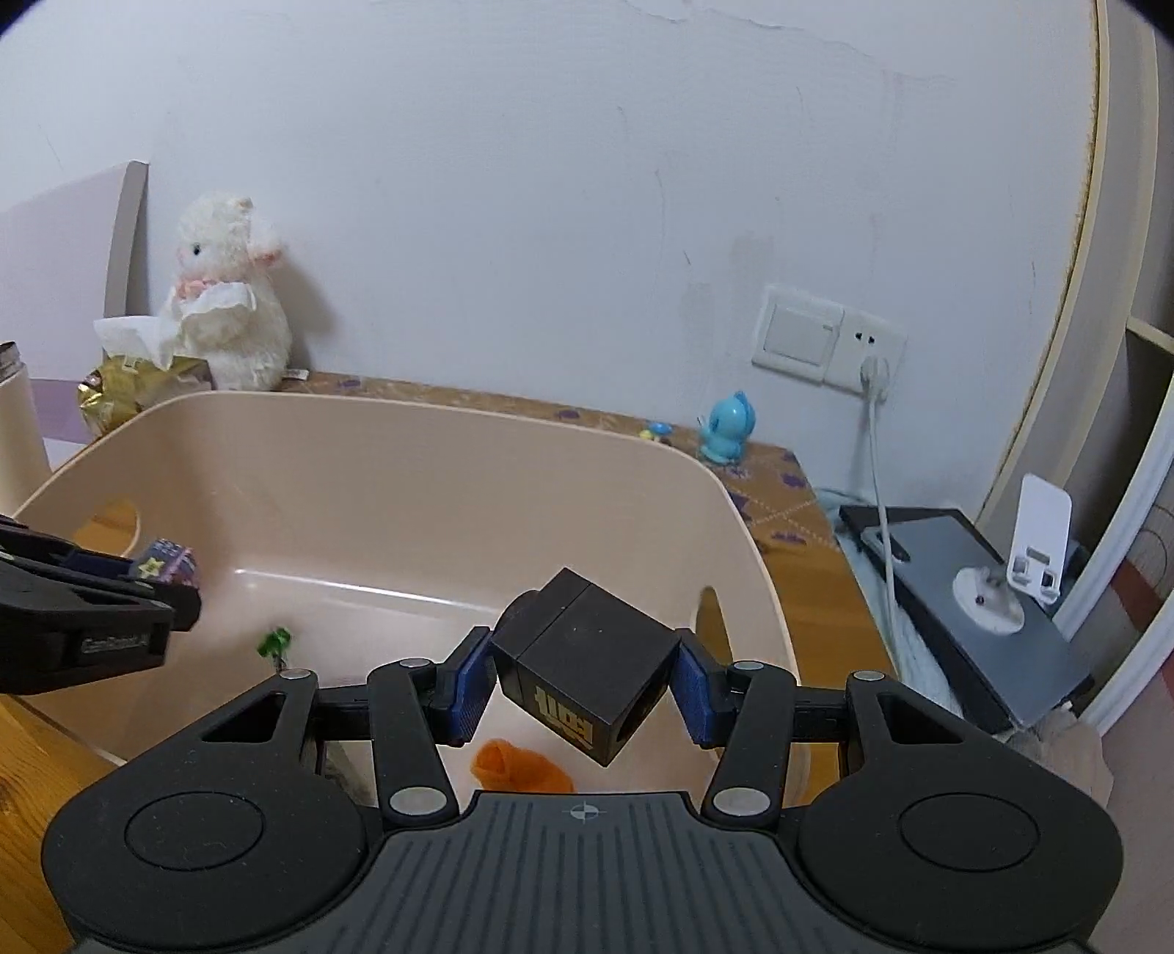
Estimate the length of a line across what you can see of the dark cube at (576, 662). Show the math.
Actual span ≈ 3.5 cm
Opposite edges: (537, 719), (621, 600)
Span in pixels = √((621 - 537)² + (719 - 600)²) = 146 px
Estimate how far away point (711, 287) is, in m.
0.513
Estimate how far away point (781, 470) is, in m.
0.542
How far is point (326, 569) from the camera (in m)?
0.299
